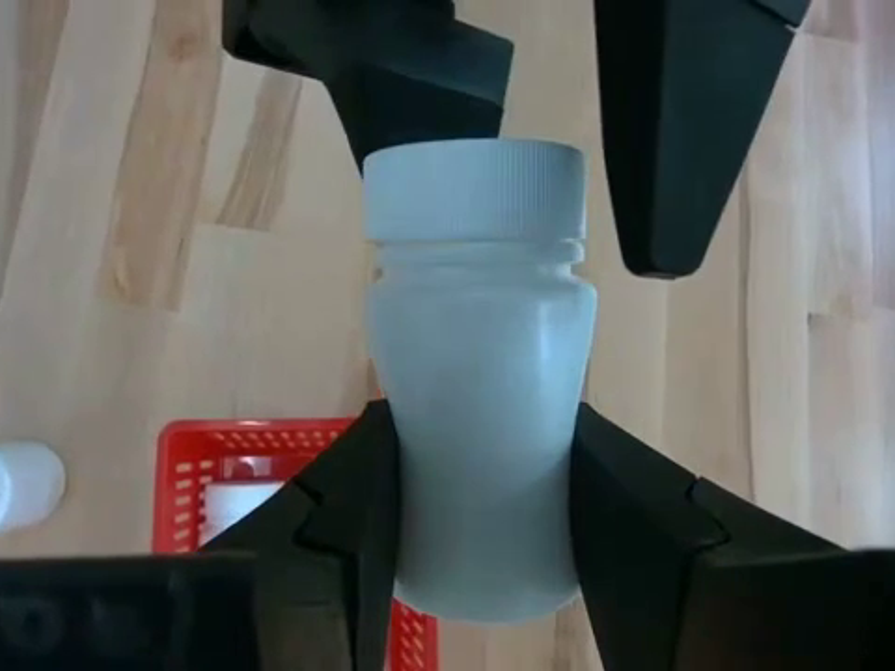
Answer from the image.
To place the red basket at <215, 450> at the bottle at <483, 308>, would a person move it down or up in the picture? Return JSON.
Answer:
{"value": "up"}
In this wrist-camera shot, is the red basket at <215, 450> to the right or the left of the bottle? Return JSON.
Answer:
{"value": "left"}
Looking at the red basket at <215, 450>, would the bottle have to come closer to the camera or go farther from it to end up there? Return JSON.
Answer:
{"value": "farther"}
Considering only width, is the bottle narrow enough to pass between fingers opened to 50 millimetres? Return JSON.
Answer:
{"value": true}
